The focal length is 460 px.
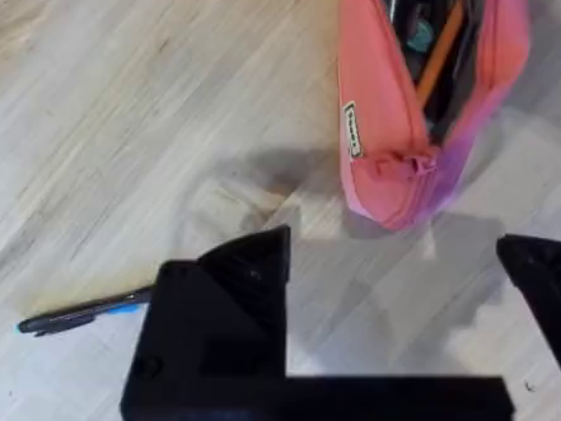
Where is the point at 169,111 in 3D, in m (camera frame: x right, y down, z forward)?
(-0.083, -0.075, 0.351)

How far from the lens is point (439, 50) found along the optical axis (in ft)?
0.98

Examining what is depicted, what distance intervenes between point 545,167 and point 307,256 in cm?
18.2

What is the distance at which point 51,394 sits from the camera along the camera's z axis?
35.8 centimetres

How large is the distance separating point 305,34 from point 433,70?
9.9 centimetres

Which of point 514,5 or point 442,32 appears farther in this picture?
point 442,32

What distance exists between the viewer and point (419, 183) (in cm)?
25.5

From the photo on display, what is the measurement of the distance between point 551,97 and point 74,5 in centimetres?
35.9

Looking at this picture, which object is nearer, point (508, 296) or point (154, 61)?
point (508, 296)

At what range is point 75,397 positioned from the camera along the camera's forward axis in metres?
0.36

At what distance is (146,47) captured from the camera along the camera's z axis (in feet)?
1.16

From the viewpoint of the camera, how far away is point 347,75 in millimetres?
292

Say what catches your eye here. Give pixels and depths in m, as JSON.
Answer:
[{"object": "dark pen", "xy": [84, 316], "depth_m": 0.352}]

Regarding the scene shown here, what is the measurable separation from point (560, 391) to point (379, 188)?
0.676 ft

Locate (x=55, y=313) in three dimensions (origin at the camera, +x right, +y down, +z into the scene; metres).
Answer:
(-0.172, 0.079, 0.357)

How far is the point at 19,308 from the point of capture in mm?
361

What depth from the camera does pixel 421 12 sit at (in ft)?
1.00

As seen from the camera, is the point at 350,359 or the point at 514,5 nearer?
the point at 514,5
